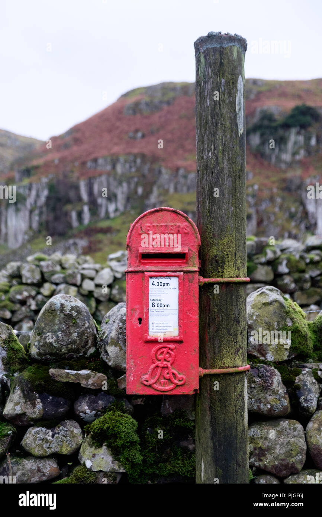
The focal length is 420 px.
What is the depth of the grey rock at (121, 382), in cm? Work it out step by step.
Edge pixels: (124, 373), (125, 389)
True span ≈ 11.0 cm
Span in pixels = √((125 - 124)² + (389 - 373)²) = 16 px
Distance = focal length · true span / span in pixels = 420 · 11.0 / 16 = 288.8 cm
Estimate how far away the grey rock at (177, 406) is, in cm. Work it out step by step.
Edge pixels: (160, 407), (194, 407)
True span ≈ 23.0 cm
Span in pixels = 194 - 160 = 34 px
Distance = focal length · true span / span in pixels = 420 · 23.0 / 34 = 284.1 cm
